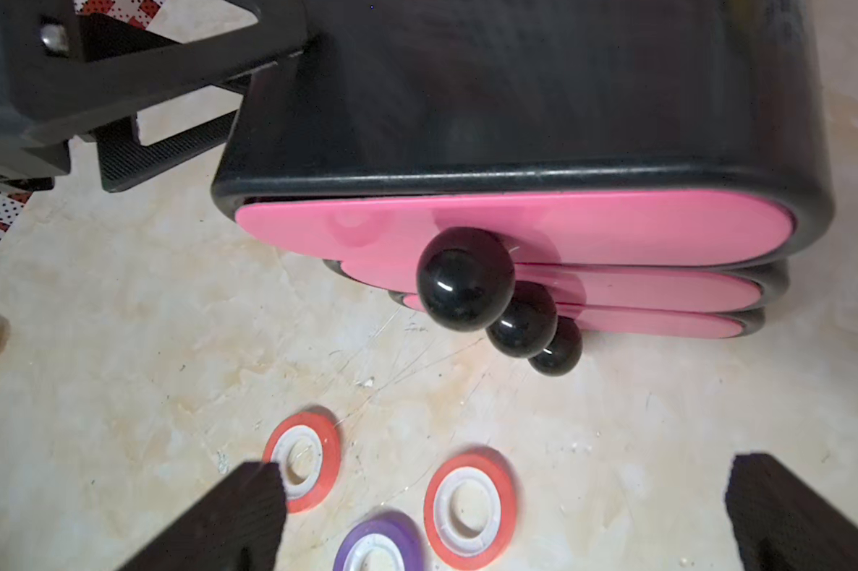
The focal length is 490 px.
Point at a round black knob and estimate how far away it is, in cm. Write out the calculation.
Position in the image: (463, 264)
Opposite edges: (417, 279), (514, 279)
Size in pixels = 514 − 417 = 97 px
Actual size ≈ 2.8 cm
Depth = focal length × actual size ÷ size in pixels = 490 × 2.8 ÷ 97 = 14.1 cm
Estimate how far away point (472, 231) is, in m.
0.144
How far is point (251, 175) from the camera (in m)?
0.153
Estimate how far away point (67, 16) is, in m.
0.123
